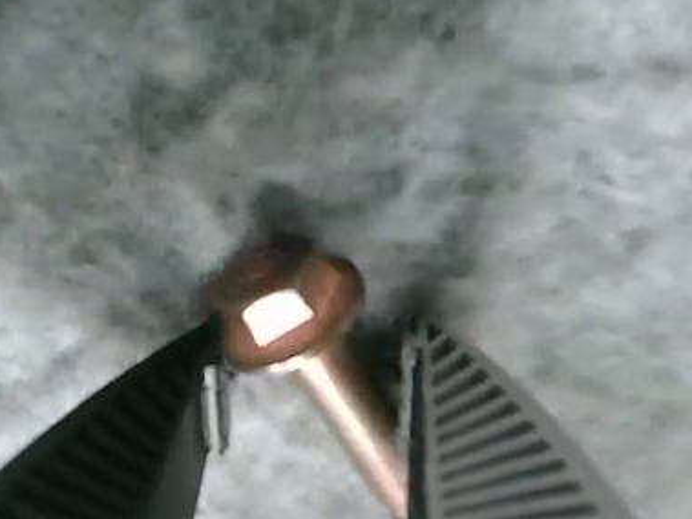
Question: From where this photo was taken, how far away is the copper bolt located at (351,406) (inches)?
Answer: 4.5 in

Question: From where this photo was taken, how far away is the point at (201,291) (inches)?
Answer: 4.3 in

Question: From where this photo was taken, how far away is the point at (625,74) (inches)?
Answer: 4.1 in

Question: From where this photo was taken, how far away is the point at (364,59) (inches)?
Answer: 3.9 in

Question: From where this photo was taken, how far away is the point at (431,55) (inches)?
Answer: 4.0 in

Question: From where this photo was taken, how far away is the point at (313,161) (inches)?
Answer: 4.1 in

